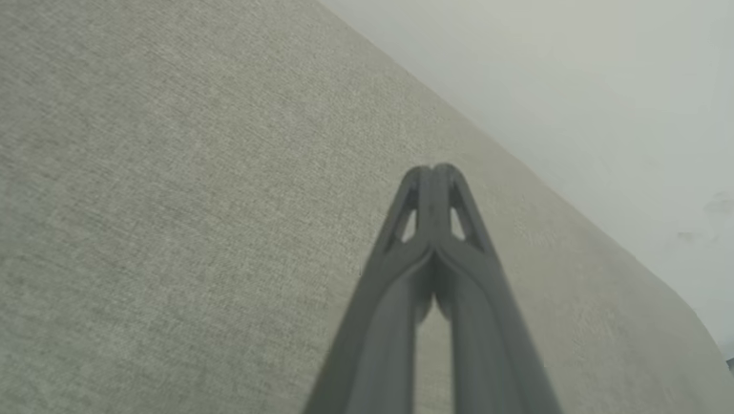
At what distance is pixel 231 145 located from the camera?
24.0cm

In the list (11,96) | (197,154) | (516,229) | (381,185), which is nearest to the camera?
(11,96)

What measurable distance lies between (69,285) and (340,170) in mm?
140

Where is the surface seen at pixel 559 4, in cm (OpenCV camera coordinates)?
(24.6, -26.1, 54.6)

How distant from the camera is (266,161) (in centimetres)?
24.8

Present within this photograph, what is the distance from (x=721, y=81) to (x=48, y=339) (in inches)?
30.03

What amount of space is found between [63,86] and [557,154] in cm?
65.9

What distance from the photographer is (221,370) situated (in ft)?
0.62

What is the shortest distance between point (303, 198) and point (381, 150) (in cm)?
8.1

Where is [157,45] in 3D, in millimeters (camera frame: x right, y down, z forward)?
(-104, -82, 246)

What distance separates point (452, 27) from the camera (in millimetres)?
594

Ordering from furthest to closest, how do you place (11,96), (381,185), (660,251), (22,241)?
(660,251) > (381,185) > (11,96) > (22,241)

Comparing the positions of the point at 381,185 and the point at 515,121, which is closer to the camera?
the point at 381,185

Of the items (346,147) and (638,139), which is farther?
(638,139)

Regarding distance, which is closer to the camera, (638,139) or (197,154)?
(197,154)

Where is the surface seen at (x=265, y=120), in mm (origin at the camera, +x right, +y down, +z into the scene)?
(-54, -47, 262)

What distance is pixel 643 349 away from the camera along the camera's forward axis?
1.293 ft

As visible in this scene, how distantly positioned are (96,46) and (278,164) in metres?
0.10

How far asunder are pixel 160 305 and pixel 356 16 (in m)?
0.51

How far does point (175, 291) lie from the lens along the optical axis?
0.19 metres

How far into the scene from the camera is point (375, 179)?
0.29 metres

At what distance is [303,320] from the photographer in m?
0.21

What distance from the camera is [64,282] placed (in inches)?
6.80
